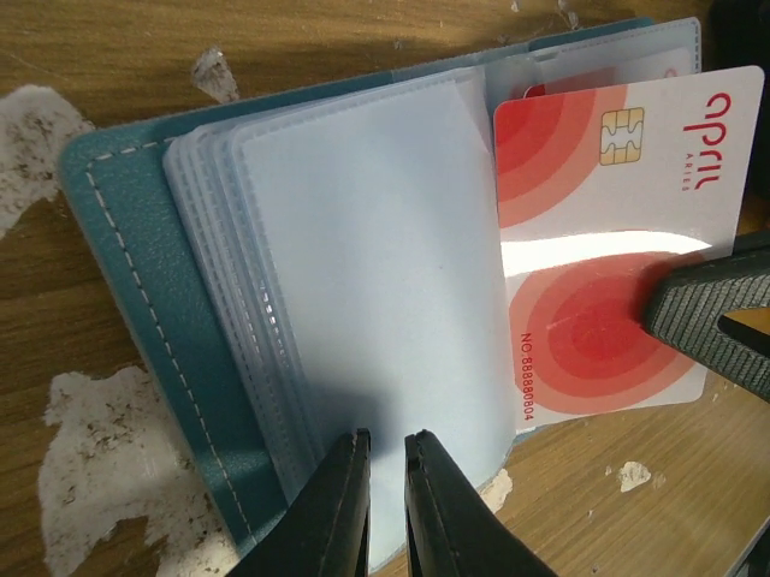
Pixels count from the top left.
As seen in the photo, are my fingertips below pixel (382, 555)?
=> no
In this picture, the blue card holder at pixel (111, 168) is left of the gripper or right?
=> left
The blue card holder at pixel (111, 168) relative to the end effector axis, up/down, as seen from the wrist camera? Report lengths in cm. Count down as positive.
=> -5.9
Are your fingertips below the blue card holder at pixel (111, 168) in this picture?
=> yes
